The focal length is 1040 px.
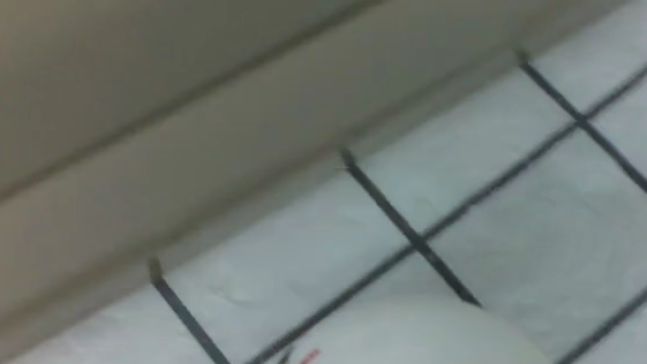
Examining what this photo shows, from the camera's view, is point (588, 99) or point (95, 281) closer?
point (95, 281)

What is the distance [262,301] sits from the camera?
0.703ft

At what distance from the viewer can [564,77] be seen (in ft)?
0.776

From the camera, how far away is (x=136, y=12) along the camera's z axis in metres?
0.246

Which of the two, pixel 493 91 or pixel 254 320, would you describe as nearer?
pixel 254 320

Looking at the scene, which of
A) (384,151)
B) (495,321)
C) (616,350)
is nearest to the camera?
(495,321)

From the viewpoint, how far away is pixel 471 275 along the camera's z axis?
0.216m

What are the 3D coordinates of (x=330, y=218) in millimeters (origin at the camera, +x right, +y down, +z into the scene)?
(1, 8, 222)

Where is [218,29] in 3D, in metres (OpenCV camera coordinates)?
(-0.024, -0.035, 0.243)

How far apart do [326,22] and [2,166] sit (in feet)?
0.257

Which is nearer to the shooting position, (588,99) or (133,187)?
(133,187)

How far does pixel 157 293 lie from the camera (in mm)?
216

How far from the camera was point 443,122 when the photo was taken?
0.762ft

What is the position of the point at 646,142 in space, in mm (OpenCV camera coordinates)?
(72, -9, 229)

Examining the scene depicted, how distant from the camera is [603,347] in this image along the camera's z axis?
208 mm

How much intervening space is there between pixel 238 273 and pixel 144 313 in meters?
0.020

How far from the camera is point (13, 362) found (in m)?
0.210

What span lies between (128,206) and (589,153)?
0.434 feet

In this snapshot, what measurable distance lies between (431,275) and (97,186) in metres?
0.105

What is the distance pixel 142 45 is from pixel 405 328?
14.4 cm

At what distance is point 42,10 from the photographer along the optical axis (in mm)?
246

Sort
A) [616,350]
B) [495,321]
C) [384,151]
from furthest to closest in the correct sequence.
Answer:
[384,151], [616,350], [495,321]
